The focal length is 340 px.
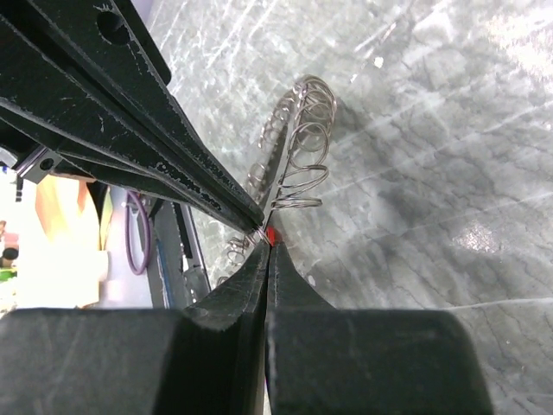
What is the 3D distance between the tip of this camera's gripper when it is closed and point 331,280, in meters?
0.080

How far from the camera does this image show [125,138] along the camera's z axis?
0.105m

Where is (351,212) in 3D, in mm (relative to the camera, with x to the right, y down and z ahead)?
(42, 4, 207)

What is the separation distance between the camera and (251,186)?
11.32 inches

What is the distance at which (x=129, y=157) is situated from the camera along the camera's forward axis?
106mm

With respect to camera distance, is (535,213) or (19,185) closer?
(535,213)

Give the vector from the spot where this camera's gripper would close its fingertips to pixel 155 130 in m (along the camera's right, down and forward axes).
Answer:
(-0.036, -0.043, -0.041)

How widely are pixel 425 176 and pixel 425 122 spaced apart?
0.092 ft

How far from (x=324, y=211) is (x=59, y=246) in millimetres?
848

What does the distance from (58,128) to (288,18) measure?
0.749ft

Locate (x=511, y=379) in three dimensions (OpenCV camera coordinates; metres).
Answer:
(0.092, 0.070, 0.135)

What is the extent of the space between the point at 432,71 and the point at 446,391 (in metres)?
0.177

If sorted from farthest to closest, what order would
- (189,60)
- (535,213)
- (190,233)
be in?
(189,60) > (190,233) > (535,213)

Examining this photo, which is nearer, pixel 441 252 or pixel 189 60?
pixel 441 252

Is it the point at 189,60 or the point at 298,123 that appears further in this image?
the point at 189,60

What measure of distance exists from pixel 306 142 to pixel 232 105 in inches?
4.86

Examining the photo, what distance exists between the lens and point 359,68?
0.209 meters

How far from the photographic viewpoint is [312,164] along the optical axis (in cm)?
23.0

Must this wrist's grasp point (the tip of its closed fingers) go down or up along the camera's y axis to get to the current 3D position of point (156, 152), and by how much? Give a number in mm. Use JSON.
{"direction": "up", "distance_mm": 36}

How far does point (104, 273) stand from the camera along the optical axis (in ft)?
2.256

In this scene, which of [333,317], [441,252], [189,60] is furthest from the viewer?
[189,60]

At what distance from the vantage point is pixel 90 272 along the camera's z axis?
742 mm

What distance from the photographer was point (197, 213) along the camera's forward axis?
1.249ft

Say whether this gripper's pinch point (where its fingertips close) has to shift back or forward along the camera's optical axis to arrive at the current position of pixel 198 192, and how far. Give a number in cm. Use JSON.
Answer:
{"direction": "back", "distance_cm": 3.0}

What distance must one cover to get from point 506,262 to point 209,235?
27.2 cm

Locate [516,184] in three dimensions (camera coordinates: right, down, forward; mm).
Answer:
(96, -9, 139)

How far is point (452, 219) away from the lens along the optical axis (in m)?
0.158
